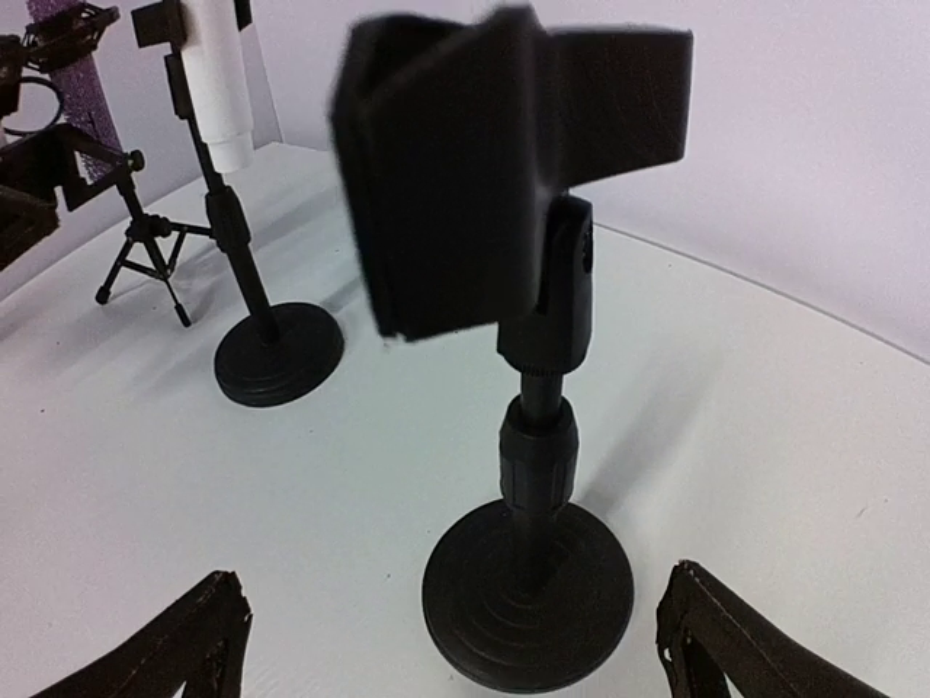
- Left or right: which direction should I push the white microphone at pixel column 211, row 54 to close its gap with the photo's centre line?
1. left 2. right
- 2.
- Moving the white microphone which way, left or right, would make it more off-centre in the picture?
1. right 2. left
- 2.
